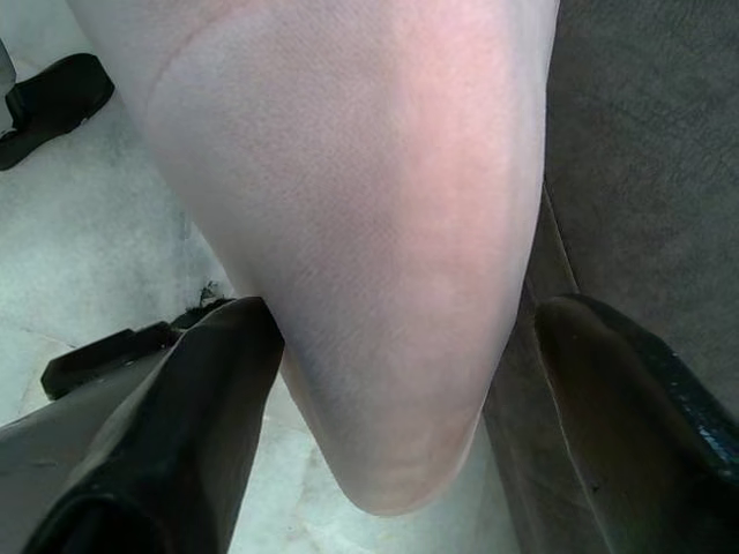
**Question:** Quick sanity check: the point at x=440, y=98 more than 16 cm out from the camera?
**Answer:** Nope.

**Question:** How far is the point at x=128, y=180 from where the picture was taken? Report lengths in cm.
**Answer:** 59 cm.

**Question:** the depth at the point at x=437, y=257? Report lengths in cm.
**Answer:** 7 cm.

